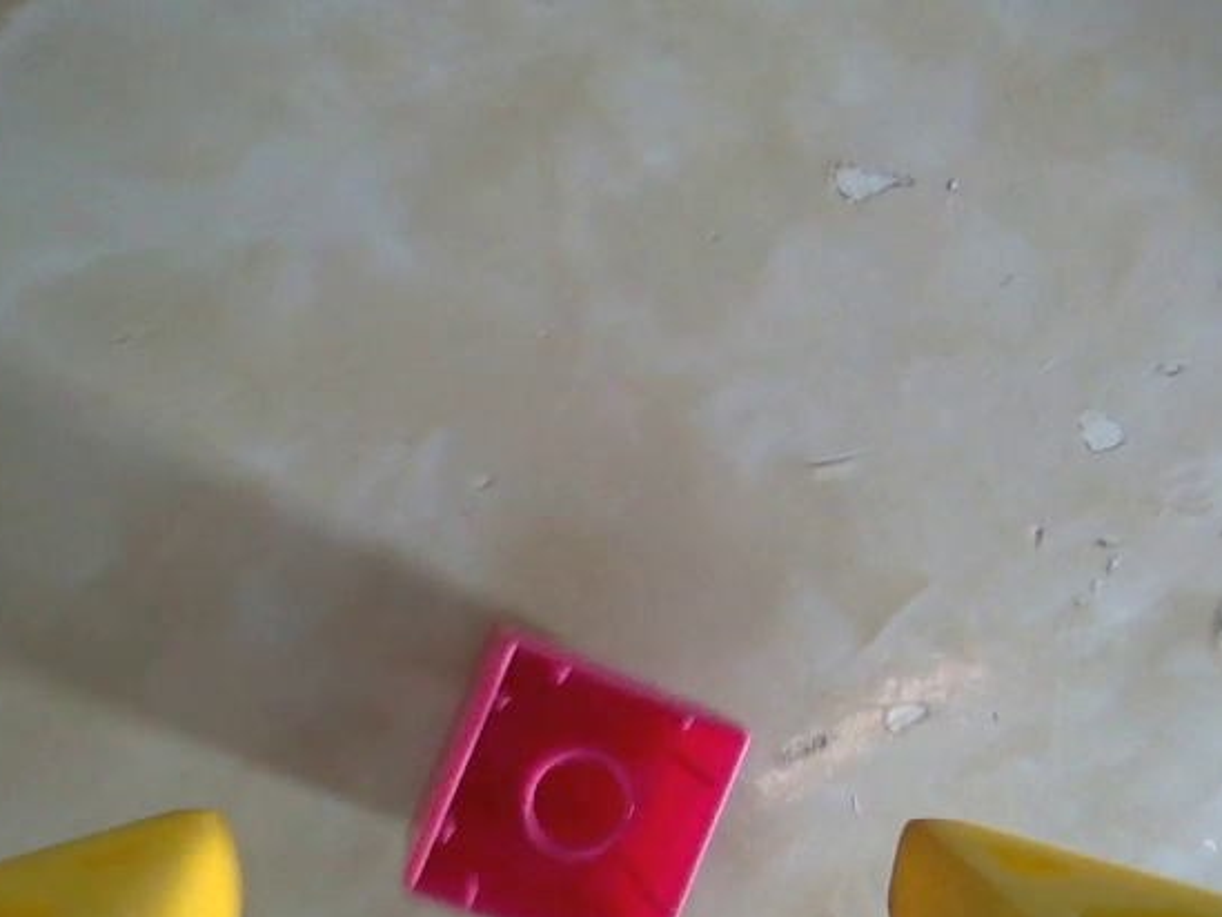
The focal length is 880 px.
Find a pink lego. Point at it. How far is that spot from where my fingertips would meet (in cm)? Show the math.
Where the fingertips would meet: pixel (564, 861), depth ≈ 9.4 cm
Pink lego: pixel (579, 789), depth ≈ 10.4 cm
Forward = object depth − fingertip depth = 10.4 − 9.4 = 1.0 cm
Right of the fingertips ≈ 0.2 cm
Down from the fingertips ≈ -0.5 cm
Total distance = √(forward² + right² + down²) = √(1.0² + 0.2² + (-0.5)²) = 1.1 cm
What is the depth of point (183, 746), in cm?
11.7
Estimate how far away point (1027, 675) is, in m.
0.135
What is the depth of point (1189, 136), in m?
0.140
